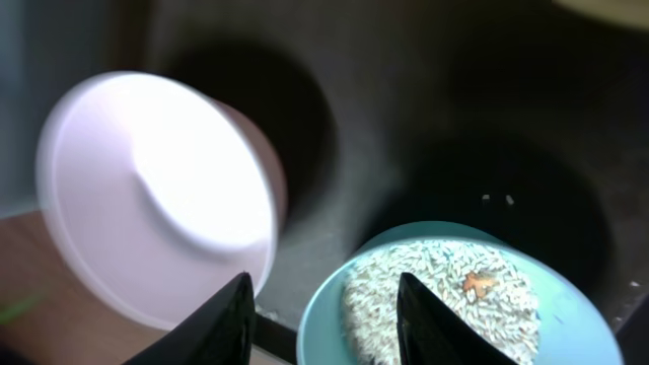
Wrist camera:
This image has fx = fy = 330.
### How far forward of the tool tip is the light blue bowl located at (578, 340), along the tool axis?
approximately 0.8 in

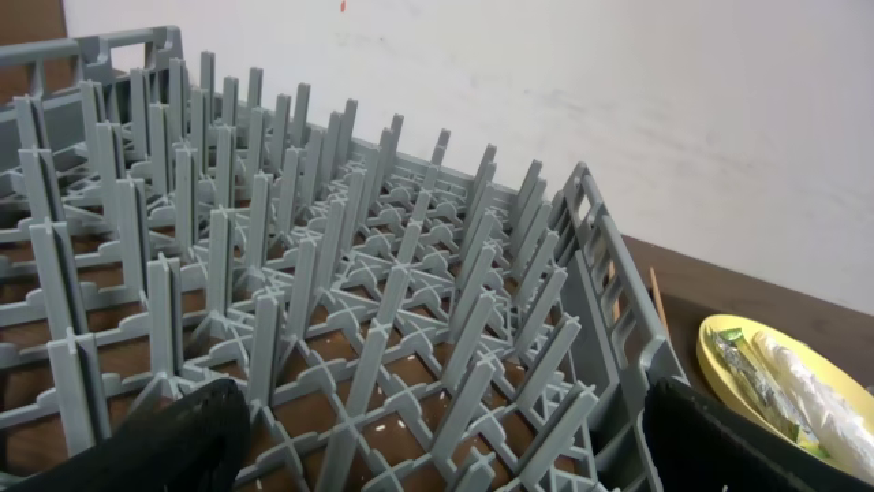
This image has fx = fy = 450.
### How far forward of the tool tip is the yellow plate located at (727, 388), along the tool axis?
approximately 8.4 in

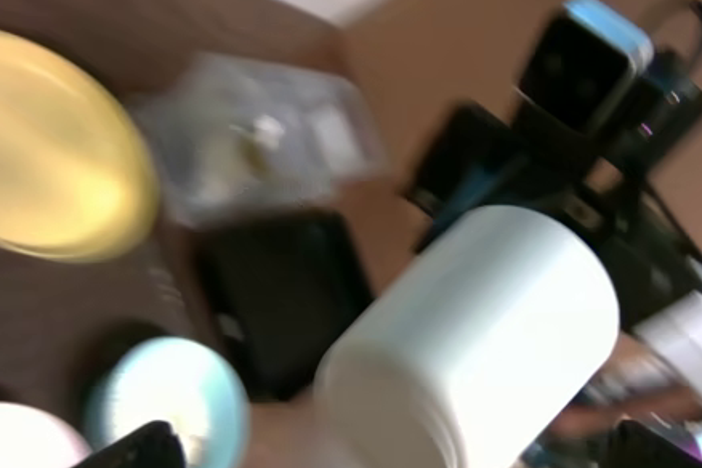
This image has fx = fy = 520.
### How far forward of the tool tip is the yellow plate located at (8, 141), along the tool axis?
approximately 12.6 in

